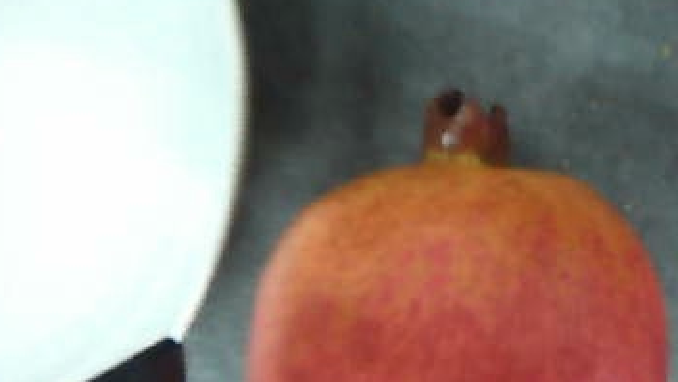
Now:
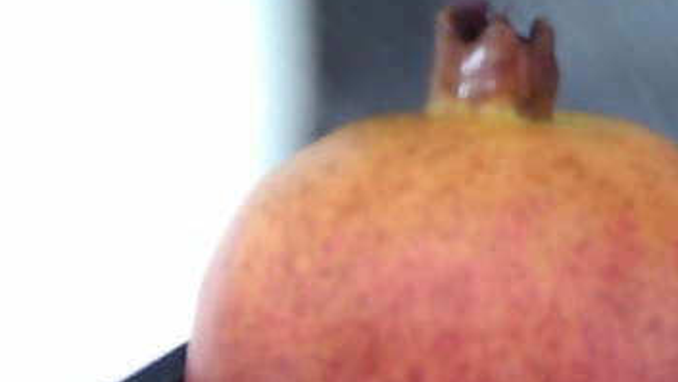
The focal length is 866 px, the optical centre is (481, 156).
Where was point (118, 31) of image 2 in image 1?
[91, 100]
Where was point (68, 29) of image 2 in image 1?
[49, 103]
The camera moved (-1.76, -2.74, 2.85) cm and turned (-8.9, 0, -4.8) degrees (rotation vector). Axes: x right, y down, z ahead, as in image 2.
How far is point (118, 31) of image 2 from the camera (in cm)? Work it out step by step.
Match in image 1: (91, 100)
Lens distortion: small
Without the rotation = (91, 100) rotated by (8.9, 0, 4.8) degrees = (93, -71)
Shift in y = -71 - 31 = -102 px
Pixels from centre = -71 - 156 = -227 px
Depth = (focal length × move down - pixels from centre × move ahead) / shift = (866 × (-2.74) - (-227) × 2.85) / (-102) = (-2372.84 - (-646.95)) / (-102) = -1725.89 / (-102) = 16.9 cm
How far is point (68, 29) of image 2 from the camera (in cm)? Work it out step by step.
Match in image 1: (49, 103)
Lens distortion: small
Without the rotation = (49, 103) rotated by (8.9, 0, 4.8) degrees = (50, -72)
Shift in y = -72 - 29 = -101 px
Pixels from centre = -72 - 156 = -228 px
Depth = (focal length × move down - pixels from centre × move ahead) / shift = (866 × (-2.74) - (-228) × 2.85) / (-101) = (-2372.84 - (-649.8)) / (-101) = -1723.04 / (-101) = 17.1 cm
